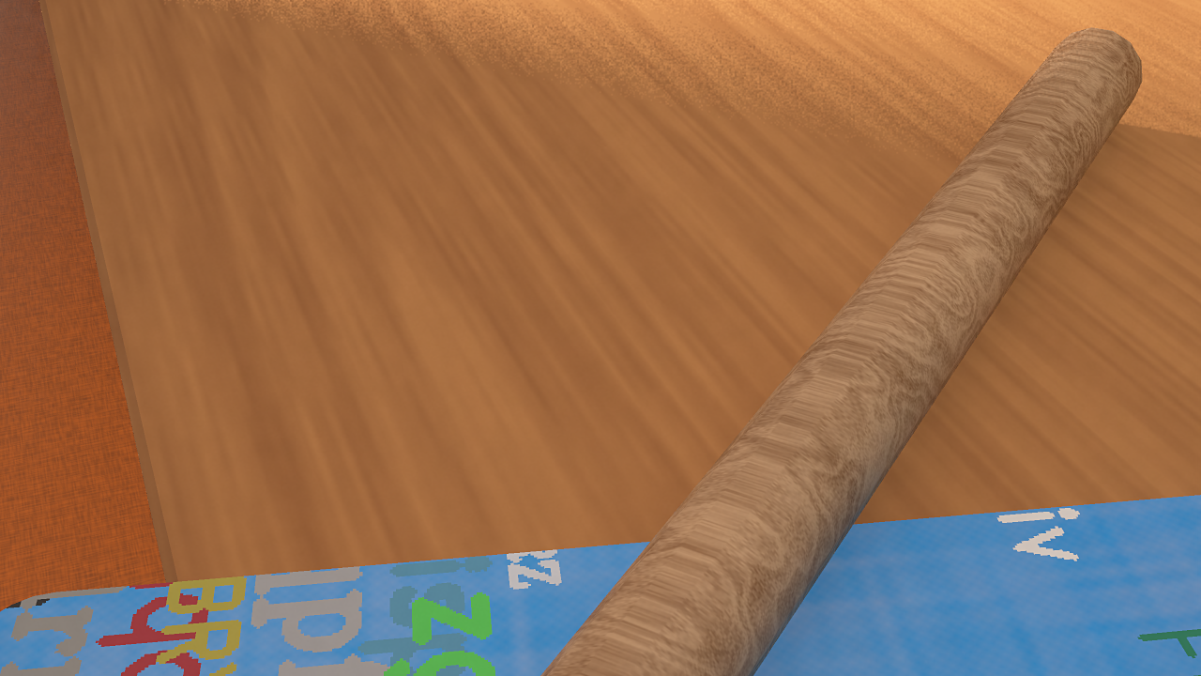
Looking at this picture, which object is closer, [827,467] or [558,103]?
[827,467]

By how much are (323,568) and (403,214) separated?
13.1 centimetres

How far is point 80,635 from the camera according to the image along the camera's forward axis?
0.255m

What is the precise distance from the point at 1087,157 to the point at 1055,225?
1.8 cm

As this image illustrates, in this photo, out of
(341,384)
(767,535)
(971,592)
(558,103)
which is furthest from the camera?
(558,103)

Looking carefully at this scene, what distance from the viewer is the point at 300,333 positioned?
333mm

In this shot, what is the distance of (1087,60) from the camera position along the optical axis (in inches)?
15.33

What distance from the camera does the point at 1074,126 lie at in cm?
36.4

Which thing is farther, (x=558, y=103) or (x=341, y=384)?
(x=558, y=103)

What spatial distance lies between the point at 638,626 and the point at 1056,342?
0.485 ft

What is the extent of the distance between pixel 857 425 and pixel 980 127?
0.181 m

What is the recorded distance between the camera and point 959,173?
1.122ft

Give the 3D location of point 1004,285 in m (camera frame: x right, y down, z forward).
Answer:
(0.084, -0.011, 0.319)

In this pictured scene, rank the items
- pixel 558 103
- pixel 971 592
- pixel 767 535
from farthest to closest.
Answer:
pixel 558 103
pixel 971 592
pixel 767 535

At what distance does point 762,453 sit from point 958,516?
0.048 meters

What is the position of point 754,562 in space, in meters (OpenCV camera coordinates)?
(0.023, 0.034, 0.233)

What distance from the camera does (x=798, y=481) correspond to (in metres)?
0.248

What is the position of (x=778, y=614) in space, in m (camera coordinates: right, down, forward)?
(0.027, 0.042, 0.235)

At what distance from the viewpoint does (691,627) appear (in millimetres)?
220

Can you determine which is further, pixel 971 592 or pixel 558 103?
pixel 558 103

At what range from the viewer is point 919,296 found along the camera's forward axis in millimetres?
294

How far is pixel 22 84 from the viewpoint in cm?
240.6

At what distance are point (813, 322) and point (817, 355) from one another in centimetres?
5.6
